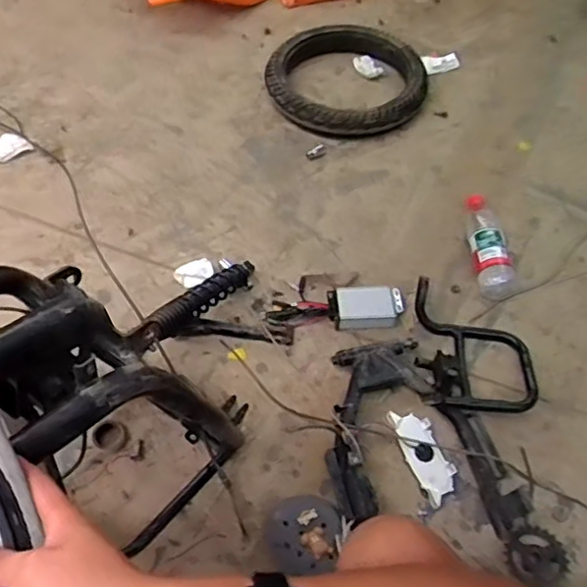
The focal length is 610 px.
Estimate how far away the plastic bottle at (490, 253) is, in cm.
114.2
